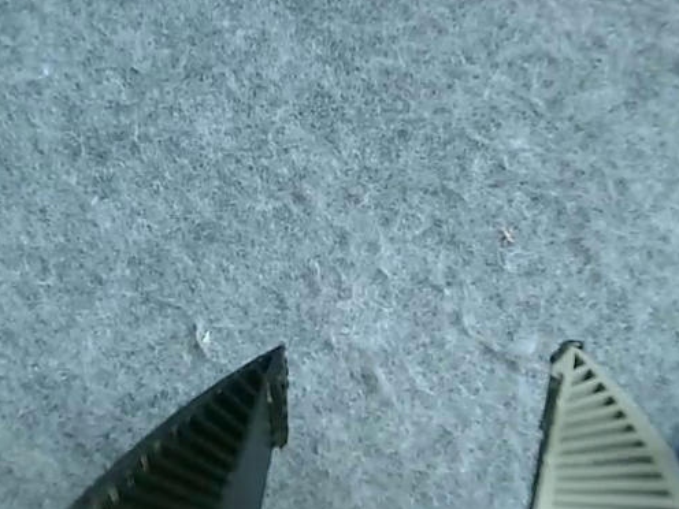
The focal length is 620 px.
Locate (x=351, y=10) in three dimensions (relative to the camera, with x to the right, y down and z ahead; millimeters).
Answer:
(3, -62, 161)

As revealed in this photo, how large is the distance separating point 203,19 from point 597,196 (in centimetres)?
11.1

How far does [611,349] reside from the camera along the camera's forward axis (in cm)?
16.5

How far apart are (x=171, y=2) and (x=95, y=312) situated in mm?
82

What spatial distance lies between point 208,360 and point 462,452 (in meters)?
0.071

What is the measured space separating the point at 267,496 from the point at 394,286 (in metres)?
0.064

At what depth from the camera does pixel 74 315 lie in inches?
6.26

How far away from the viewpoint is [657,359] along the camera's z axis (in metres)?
0.166

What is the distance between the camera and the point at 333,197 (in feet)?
0.530

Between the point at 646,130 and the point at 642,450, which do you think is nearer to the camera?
the point at 642,450

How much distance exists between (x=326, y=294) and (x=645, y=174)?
89 millimetres

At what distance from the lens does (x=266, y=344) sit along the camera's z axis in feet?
0.528

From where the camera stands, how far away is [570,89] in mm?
164

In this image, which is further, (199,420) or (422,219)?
(422,219)

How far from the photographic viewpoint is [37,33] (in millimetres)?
157

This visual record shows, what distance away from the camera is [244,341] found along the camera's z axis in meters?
0.161

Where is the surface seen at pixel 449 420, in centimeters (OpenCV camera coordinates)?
(2.9, 4.4, 16.3)

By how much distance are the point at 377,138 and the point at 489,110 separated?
0.030m

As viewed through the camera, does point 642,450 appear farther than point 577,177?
No

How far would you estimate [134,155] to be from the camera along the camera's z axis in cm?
15.9

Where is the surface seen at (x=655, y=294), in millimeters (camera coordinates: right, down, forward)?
(83, 11, 165)
